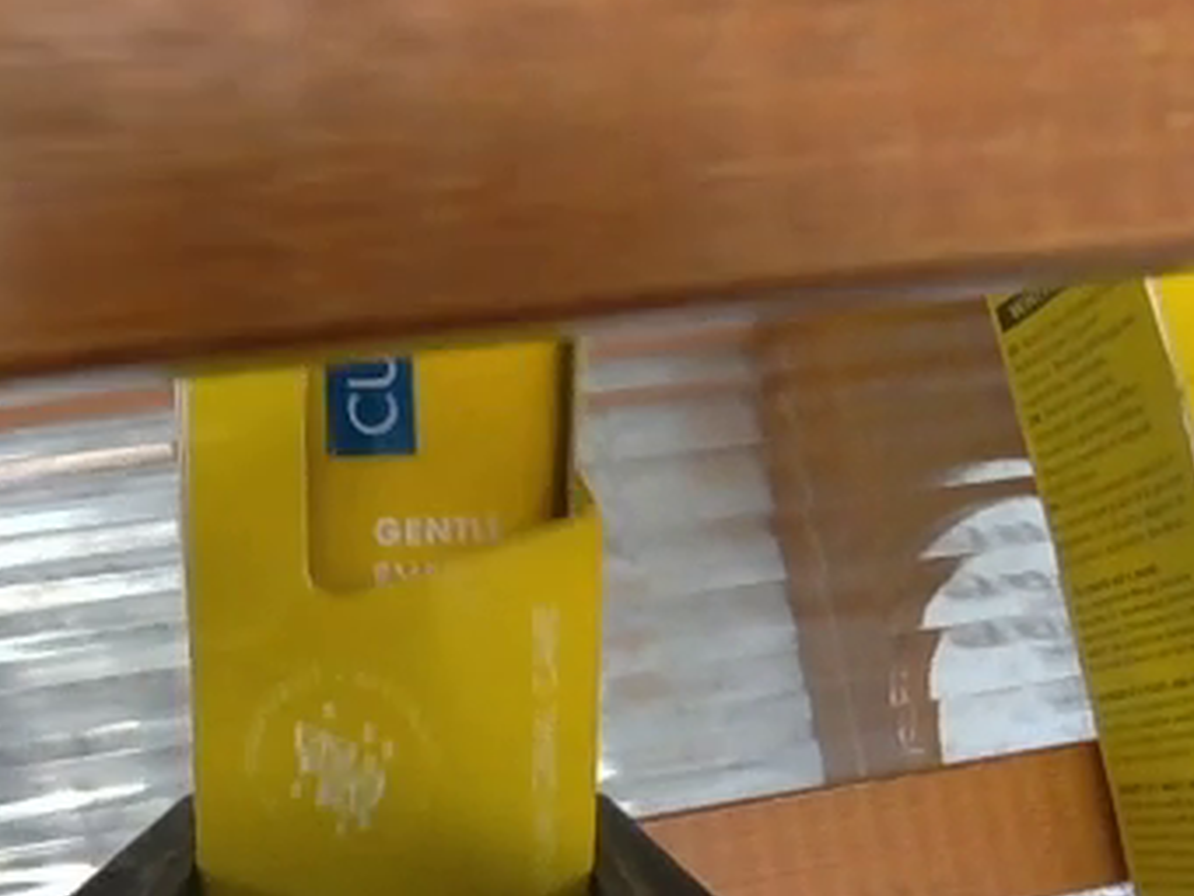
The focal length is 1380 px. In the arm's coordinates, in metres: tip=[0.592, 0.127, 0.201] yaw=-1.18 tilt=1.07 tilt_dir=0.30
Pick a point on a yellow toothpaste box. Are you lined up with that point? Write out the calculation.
Yellow toothpaste box: at (386, 523)
Where the gripper would land if lowered vertically: (394, 822)
Offset right in the picture: about -0.006 m
Offset up in the picture: about 0.022 m
Picture right, in the arm's axes = (cos(yaw), sin(yaw)) = (cos(-1.18), sin(-1.18)) = (0.381, -0.925)
Picture up, in the arm's axes = (-sin(yaw), cos(yaw)) = (0.925, 0.381)
Move = offset right * picture right + offset up * picture up = -0.006 * (0.381, -0.925) + 0.022 * (0.925, 0.381) = (0.018, 0.014) m
Target = tip + move = (0.592, 0.127) + (0.018, 0.014) = (0.610, 0.141) m
Length of the move = sqrt(0.018^2 + 0.014^2) = 0.023 m
Lined up (within 0.02 m)? 0.023 >= 0.02, so no
